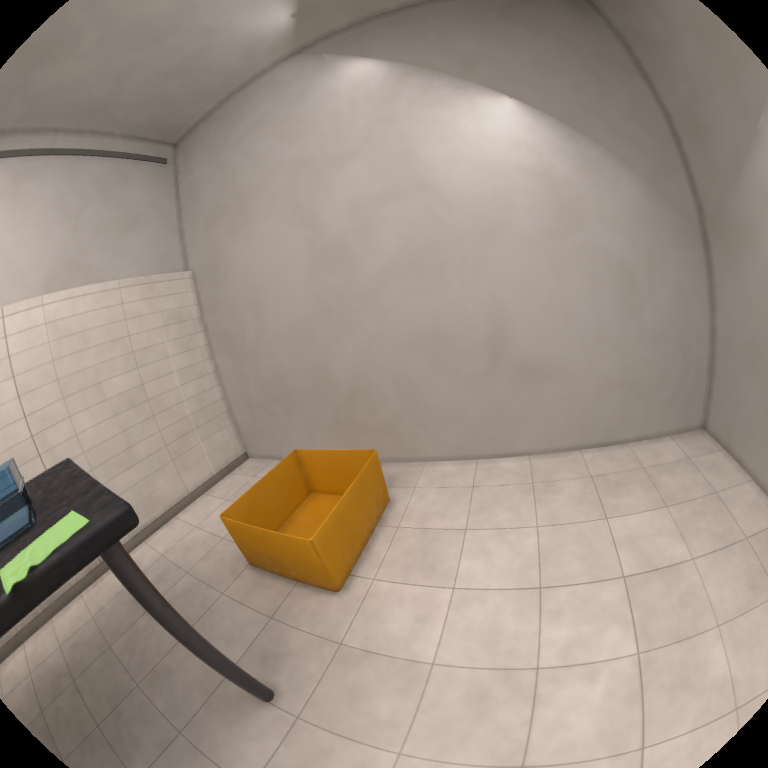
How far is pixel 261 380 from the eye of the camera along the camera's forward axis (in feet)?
6.390

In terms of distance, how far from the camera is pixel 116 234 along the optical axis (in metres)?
1.281

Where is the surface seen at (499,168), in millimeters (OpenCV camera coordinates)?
(538, -1004, 1070)

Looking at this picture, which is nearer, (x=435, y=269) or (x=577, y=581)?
(x=577, y=581)

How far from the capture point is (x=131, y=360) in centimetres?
142.5

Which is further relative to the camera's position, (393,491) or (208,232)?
(208,232)

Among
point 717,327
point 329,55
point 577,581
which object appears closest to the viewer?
point 577,581

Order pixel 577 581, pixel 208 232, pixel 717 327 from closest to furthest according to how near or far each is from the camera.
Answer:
pixel 577 581
pixel 717 327
pixel 208 232

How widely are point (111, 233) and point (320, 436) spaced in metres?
2.094

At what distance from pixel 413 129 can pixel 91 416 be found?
235.0cm

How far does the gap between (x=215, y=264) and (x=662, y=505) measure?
2.890m

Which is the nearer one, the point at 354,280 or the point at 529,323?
the point at 529,323

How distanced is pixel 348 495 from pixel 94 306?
1.850 metres

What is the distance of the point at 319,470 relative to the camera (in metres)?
1.531

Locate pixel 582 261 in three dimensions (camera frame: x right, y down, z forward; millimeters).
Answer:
(914, -564, 1088)

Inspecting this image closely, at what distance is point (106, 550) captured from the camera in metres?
0.299

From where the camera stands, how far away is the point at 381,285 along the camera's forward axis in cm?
146.1

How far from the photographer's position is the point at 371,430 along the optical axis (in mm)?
1765

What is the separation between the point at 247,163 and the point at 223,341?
128.3 cm

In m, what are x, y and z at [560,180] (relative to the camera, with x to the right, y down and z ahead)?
(0.816, -0.941, 0.988)

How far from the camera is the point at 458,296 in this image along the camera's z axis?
1.353 metres

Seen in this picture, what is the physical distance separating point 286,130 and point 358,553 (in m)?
2.303

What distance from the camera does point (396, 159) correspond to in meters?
1.206
